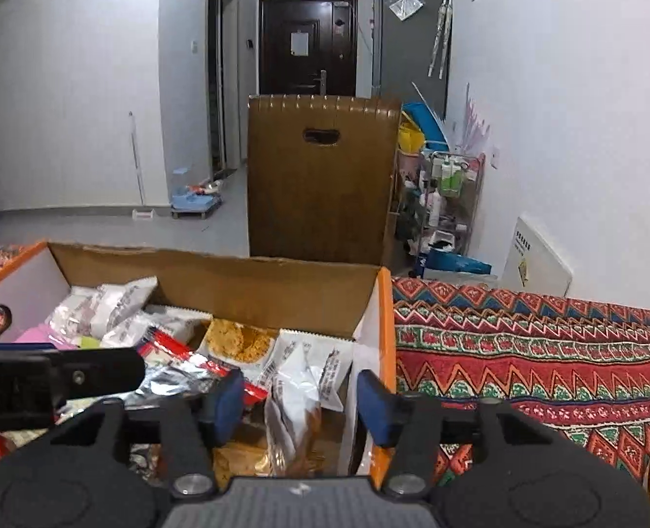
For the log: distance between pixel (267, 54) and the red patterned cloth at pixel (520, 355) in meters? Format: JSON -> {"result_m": 4.60}
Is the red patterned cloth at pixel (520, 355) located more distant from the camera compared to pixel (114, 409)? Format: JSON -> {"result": true}
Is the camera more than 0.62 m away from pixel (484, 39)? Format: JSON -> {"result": true}
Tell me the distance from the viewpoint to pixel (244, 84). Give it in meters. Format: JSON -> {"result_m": 3.78}
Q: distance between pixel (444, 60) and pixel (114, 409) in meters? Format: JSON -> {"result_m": 2.83}
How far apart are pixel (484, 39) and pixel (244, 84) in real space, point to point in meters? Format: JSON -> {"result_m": 3.04}
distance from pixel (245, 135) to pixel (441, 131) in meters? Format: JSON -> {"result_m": 2.71}
